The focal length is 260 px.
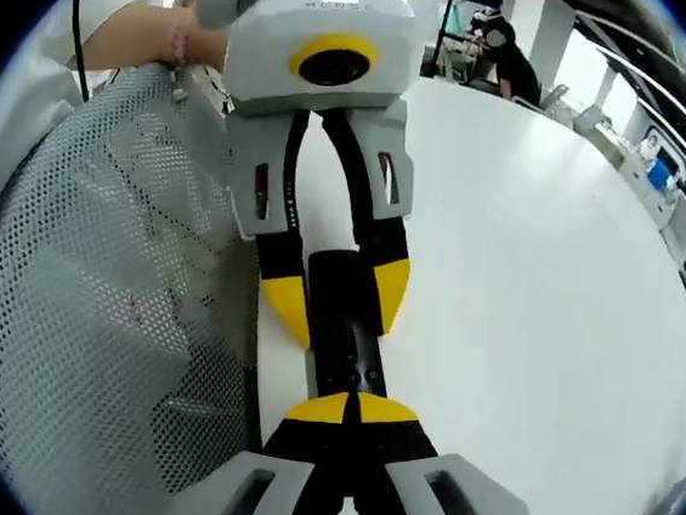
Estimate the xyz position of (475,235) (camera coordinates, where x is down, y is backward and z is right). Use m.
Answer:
(-0.021, -0.207, 0.118)

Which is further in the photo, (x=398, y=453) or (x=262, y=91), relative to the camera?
(x=262, y=91)

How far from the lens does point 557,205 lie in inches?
10.08

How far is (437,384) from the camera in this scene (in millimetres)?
135

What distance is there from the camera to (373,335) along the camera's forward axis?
142mm

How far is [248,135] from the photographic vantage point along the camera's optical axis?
0.341ft

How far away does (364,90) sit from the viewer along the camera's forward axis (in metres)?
0.089

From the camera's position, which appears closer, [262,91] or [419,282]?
[262,91]

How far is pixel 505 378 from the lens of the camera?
135 millimetres

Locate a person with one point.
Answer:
(505, 61)

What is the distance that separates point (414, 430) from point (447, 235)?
0.563ft

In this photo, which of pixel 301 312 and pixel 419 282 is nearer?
pixel 301 312

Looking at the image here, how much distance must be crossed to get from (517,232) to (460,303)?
120 mm

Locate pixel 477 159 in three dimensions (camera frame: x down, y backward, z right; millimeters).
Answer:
(-132, -289, 177)

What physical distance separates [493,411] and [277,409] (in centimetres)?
13.6

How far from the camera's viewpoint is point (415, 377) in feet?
0.453

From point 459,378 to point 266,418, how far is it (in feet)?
0.393

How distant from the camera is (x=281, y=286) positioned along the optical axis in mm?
122
